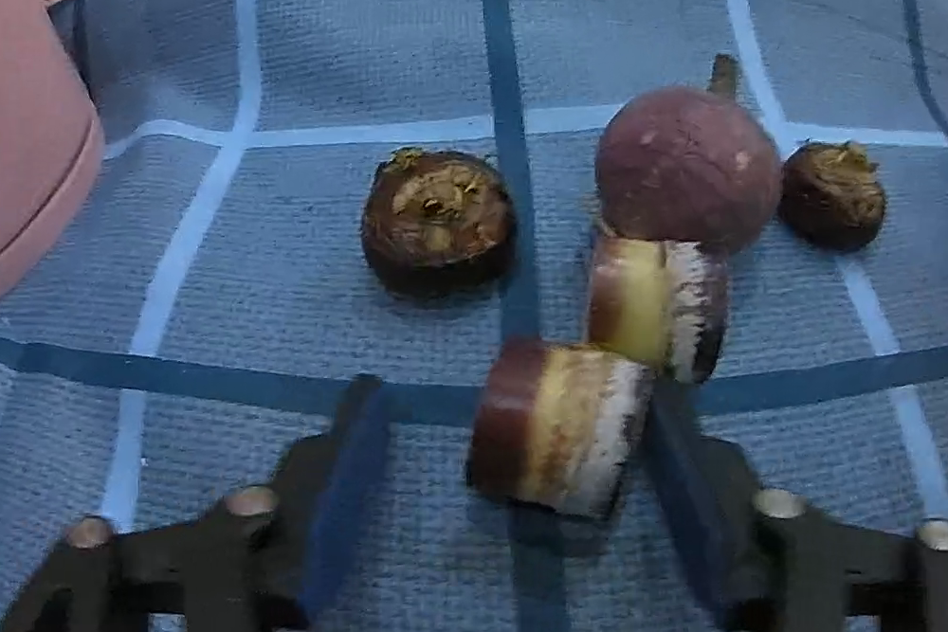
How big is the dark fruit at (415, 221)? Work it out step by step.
Physical size ≈ 4.0 cm
Edges: (362, 219), (516, 227)
Size in the image = √((516 − 362)² + (227 − 219)²) = 154 px
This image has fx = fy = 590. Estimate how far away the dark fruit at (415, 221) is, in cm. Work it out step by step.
Depth = focal length × physical size / size in the image = 590 × 4.0 / 154 = 15.3 cm
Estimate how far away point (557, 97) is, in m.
0.21
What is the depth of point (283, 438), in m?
0.13
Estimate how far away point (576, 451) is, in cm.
9.9
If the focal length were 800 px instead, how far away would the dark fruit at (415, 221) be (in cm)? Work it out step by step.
Depth = focal length × physical size / size in the image = 800 × 4.0 / 154 = 20.8 cm
